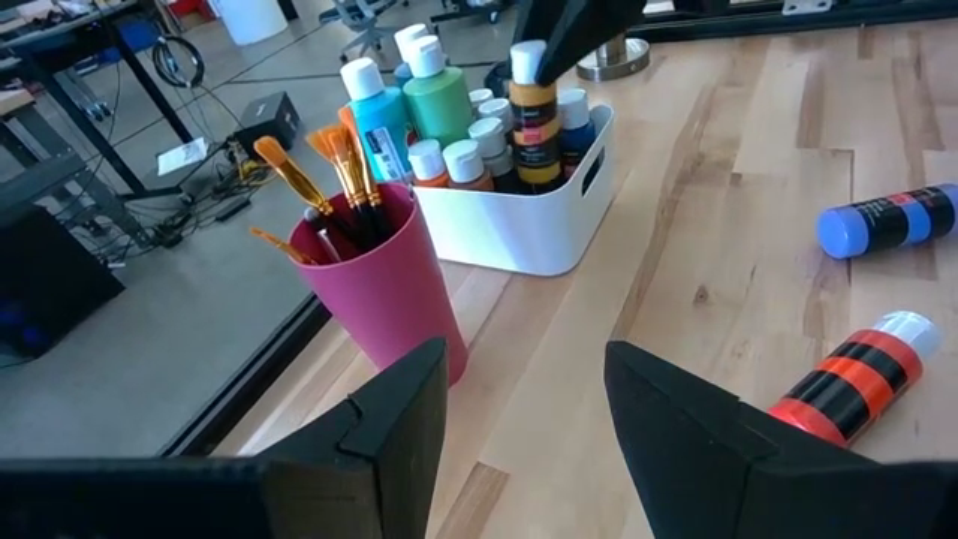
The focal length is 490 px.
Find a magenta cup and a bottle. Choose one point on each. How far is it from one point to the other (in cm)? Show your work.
Magenta cup: at (380, 291), depth ≈ 25.5 cm
Bottle: at (437, 95), depth ≈ 34.0 cm
Gap across the image ≈ 13.7 cm
Depth gap = 34.0 − 25.5 = 8.5 cm
Distance = √(gap across the image² + depth gap²) = √(13.7² + 8.5²) = 16.1 cm
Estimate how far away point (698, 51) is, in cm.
46.9
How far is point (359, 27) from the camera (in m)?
3.55
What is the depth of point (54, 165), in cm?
213.5
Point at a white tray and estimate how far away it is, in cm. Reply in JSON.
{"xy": [514, 232], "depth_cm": 33.6}
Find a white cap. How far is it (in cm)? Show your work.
Location: (361, 72)
Edges: (355, 60), (368, 96)
Span in pixels = √((368 − 355)² + (96 − 60)²) = 38 px
Real span ≈ 2.6 cm
Depth = focal length × real span ÷ span in pixels = 490 × 2.6 ÷ 38 = 33.5 cm
